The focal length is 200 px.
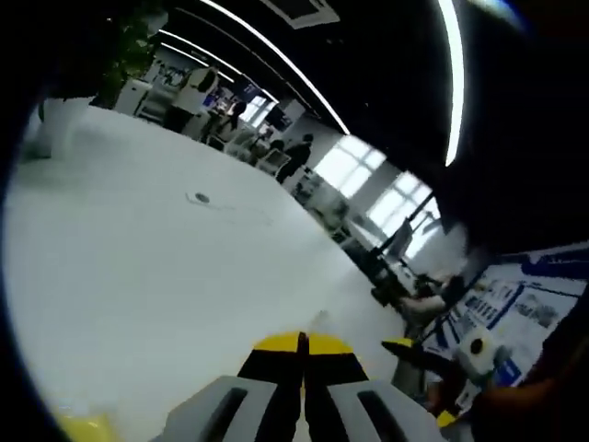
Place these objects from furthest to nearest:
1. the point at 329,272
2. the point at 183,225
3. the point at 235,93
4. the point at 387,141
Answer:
the point at 387,141, the point at 235,93, the point at 329,272, the point at 183,225

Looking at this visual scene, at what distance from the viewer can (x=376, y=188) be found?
14.929ft

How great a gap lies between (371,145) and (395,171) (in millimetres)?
1058

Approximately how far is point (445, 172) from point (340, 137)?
5.281 metres

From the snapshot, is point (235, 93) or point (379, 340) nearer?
point (379, 340)

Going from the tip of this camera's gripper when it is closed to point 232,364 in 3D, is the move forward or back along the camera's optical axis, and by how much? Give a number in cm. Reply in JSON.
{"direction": "forward", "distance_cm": 6.0}

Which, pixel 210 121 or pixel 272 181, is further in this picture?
pixel 210 121

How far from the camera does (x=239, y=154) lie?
262.6 centimetres

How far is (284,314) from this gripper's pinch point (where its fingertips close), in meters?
0.219

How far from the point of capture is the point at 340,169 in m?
5.075

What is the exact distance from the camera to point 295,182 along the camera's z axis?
172.69 inches

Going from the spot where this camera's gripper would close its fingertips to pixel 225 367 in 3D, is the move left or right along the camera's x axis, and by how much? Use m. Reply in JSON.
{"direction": "left", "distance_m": 0.087}

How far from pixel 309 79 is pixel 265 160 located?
2.323m

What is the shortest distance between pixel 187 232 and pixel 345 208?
15.346 feet

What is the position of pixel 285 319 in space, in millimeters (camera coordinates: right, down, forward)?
(-32, 139, 316)

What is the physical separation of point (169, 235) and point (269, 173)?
3002 millimetres

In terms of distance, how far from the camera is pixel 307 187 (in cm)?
463.2

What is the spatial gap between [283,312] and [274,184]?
91.5cm

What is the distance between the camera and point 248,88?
239.9cm

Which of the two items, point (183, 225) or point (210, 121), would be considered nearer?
point (183, 225)

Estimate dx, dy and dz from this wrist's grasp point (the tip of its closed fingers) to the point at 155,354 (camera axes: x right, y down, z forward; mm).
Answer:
(-147, 67, 2)

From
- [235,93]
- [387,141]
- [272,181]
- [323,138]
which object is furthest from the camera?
[323,138]

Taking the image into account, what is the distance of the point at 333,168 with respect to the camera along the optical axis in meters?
5.164

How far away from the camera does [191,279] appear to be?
0.793 ft

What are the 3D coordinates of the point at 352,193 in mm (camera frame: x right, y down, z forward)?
(1251, -1153, 4829)

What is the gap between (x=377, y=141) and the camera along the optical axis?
4300 mm

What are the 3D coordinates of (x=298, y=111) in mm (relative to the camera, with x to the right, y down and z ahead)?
(-188, -4149, 5408)
